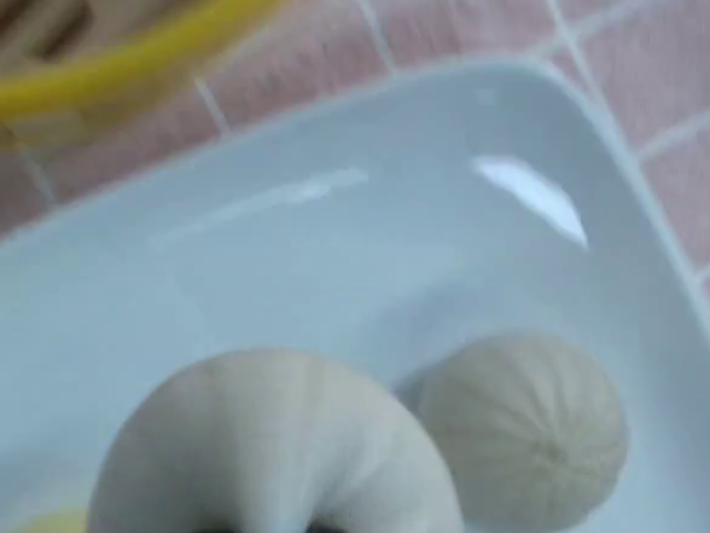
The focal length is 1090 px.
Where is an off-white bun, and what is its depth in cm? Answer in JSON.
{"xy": [269, 445], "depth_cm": 10.5}
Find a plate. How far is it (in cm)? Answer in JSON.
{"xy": [425, 219], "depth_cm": 28.2}
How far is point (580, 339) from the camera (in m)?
0.288
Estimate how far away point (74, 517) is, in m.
0.260
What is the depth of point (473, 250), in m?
0.285
